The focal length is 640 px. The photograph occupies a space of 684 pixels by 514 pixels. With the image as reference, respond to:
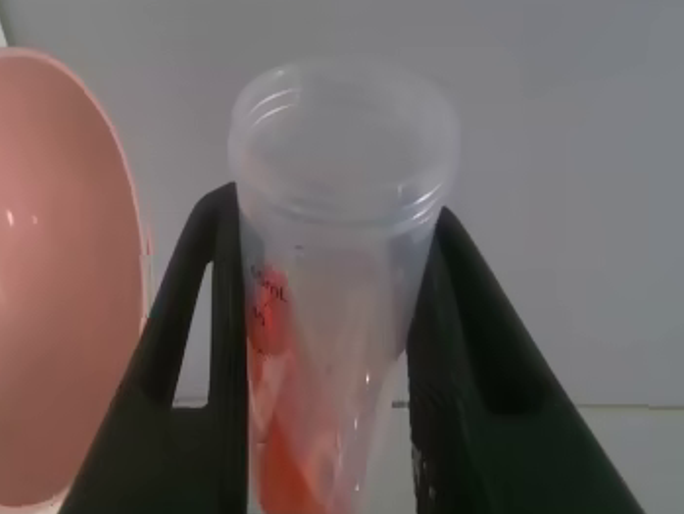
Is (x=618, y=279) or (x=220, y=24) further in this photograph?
(x=618, y=279)

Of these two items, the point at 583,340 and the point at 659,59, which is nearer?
the point at 659,59

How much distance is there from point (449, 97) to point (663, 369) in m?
0.20

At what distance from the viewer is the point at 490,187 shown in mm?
321

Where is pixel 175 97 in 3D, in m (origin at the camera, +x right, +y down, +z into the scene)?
(-0.082, -0.078, 0.303)

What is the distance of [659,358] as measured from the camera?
1.218ft

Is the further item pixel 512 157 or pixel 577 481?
pixel 512 157

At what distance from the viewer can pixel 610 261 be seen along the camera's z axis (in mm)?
340

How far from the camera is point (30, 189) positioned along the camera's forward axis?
0.810 ft

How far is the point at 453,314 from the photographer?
0.317 ft

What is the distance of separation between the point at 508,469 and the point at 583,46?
0.25 m

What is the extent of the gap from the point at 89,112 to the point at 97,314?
85 mm

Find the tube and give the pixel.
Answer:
[336,303]

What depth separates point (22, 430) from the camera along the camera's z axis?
0.22 m

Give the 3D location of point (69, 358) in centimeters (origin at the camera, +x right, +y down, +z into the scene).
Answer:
(-11.2, 4.2, 25.2)

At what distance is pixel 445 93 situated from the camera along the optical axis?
0.30m

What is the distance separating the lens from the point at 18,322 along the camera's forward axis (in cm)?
24.9
